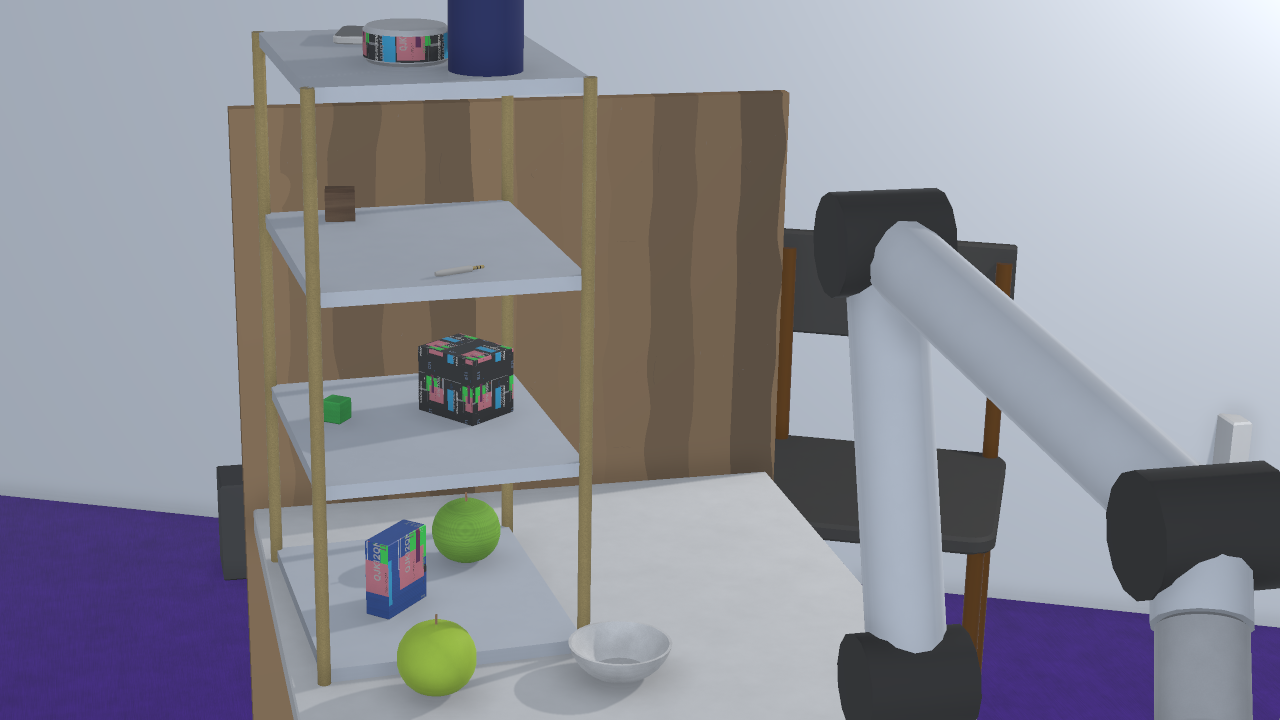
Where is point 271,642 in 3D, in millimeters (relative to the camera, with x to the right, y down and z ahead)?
(-452, 346, 2605)

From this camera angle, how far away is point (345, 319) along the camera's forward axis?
2.50 meters

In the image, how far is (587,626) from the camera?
2174mm

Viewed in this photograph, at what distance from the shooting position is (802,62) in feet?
13.46

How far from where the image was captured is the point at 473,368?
220.6 centimetres

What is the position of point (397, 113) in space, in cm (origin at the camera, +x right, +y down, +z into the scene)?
(-27.9, -28.4, 244.4)

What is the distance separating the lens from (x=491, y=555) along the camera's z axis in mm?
2392

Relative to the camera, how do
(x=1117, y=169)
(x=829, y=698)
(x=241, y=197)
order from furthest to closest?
(x=1117, y=169) > (x=241, y=197) > (x=829, y=698)

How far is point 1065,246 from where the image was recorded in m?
4.10

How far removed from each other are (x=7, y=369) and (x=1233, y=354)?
260.2 centimetres

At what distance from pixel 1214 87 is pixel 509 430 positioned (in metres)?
2.19

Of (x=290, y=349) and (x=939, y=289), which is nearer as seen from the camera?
(x=939, y=289)

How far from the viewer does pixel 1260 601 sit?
13.889 ft

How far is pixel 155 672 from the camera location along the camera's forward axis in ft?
12.98

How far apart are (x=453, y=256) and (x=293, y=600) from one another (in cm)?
44.2

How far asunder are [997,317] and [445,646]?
68.6 cm

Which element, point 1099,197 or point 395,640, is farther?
point 1099,197
